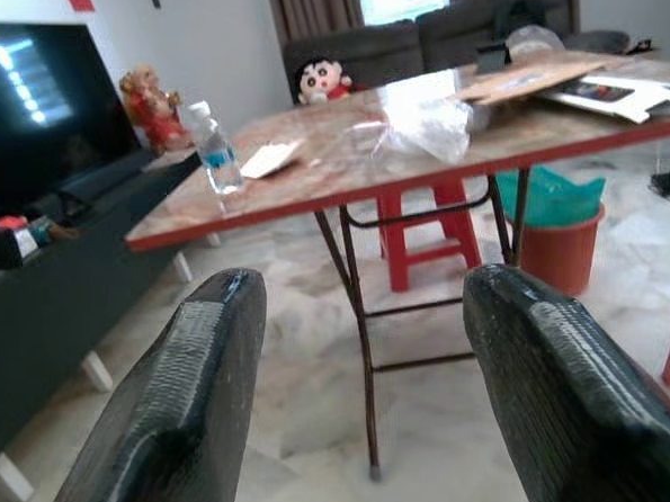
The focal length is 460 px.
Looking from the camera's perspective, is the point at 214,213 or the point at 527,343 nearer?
the point at 527,343

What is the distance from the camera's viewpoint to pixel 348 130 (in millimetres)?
815

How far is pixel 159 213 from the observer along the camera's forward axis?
68.6cm

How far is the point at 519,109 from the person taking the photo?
0.681 m

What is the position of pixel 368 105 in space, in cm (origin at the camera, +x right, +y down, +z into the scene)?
(7.8, -33.9, 105.8)

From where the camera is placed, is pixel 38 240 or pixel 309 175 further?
pixel 38 240

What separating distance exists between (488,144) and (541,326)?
1.821 ft

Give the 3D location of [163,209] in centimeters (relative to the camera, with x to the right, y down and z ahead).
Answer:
(-26.3, -6.3, 69.8)

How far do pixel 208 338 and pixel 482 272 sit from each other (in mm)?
57

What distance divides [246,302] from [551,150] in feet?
1.701

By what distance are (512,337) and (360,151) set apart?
650 millimetres

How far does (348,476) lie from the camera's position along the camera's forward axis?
101.9 cm

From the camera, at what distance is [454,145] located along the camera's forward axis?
537 mm

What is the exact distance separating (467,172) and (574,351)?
1.619ft

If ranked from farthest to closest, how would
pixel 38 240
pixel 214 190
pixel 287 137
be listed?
pixel 38 240
pixel 287 137
pixel 214 190

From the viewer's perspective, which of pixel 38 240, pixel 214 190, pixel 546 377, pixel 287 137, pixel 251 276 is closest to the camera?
pixel 546 377

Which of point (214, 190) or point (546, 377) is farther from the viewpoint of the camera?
point (214, 190)

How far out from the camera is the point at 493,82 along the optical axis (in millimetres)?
709

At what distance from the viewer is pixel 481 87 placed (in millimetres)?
702

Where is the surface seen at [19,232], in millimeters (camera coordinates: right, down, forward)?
(-851, -50, 1217)

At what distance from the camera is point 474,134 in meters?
0.626

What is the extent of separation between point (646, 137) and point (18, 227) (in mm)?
1475

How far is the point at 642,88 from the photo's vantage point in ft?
1.791
